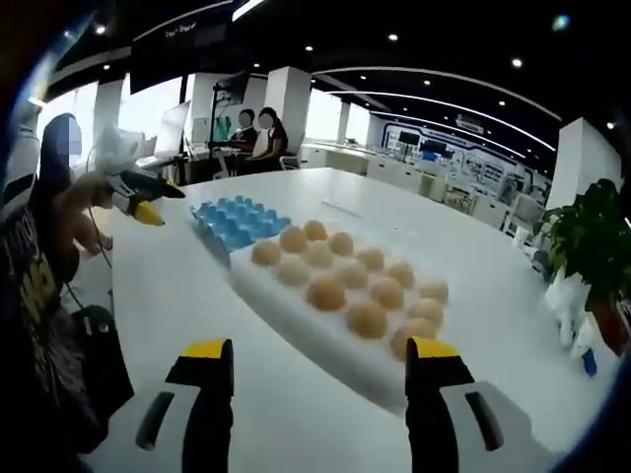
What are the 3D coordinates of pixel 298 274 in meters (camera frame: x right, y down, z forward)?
(-0.024, 0.036, 0.236)

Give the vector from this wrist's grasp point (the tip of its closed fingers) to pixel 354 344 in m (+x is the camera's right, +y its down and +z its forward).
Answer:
(0.021, 0.037, 0.046)

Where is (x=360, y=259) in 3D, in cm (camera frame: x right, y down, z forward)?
(5.6, 2.3, 28.2)

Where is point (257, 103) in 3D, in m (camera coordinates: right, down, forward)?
(-1.512, -3.430, 4.129)

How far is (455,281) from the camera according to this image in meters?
0.325

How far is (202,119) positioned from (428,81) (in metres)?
4.721

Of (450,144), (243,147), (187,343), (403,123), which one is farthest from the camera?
(403,123)

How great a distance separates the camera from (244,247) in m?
0.286

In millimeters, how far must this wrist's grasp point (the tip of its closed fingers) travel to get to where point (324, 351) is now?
76

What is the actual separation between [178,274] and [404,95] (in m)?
5.951

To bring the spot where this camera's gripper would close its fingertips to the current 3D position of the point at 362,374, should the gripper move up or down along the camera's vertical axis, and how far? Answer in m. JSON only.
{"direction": "down", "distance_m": 0.067}

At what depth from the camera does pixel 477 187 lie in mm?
2184

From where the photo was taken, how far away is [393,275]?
258 millimetres

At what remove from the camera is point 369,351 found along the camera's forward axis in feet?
0.547

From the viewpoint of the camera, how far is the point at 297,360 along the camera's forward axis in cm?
17.8

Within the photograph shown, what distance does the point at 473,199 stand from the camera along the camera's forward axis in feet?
6.782

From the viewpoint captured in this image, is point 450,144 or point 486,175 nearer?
point 486,175

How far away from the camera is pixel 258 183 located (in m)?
0.742

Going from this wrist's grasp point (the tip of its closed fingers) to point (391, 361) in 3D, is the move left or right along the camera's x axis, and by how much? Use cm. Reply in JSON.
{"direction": "right", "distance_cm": 5.3}

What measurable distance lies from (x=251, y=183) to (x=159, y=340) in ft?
2.178

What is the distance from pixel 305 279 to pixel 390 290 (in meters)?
0.098

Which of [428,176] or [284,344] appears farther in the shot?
[428,176]

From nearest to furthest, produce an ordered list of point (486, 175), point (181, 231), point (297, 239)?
point (297, 239) < point (181, 231) < point (486, 175)

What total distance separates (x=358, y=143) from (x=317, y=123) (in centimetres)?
151.9

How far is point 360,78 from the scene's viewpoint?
387.6 centimetres

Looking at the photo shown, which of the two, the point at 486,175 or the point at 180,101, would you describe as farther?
the point at 486,175

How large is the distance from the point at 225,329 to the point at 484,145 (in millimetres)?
7298
